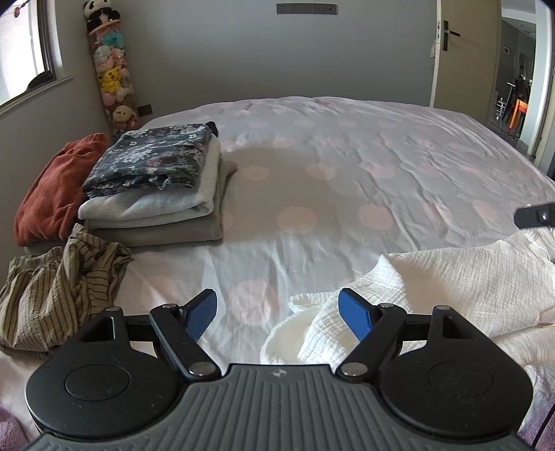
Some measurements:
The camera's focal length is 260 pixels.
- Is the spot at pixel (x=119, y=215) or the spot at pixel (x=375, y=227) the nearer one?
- The spot at pixel (x=119, y=215)
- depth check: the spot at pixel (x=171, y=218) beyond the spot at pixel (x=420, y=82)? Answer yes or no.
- No
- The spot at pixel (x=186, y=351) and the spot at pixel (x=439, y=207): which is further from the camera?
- The spot at pixel (x=439, y=207)
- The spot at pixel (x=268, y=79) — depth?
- Approximately 168.0 cm
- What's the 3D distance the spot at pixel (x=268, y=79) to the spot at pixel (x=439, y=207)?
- Approximately 166.2 cm
